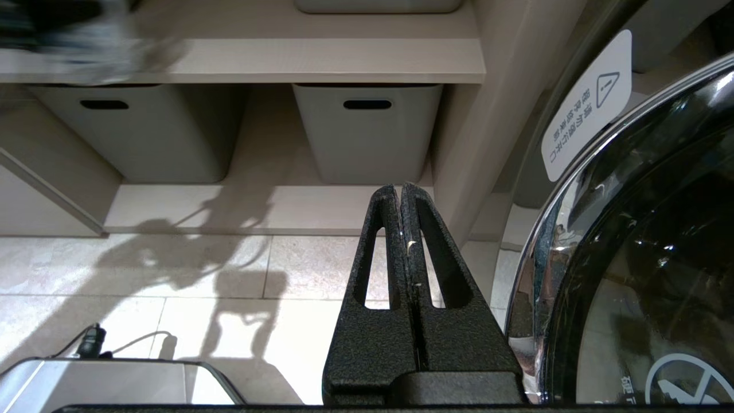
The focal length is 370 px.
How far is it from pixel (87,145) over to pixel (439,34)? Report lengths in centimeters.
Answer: 72.9
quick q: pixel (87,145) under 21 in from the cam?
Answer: No
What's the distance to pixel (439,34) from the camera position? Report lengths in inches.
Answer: 18.9
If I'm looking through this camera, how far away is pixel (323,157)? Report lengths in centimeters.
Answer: 75.8
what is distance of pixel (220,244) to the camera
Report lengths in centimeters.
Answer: 82.8
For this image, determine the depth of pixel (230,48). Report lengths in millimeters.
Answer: 473
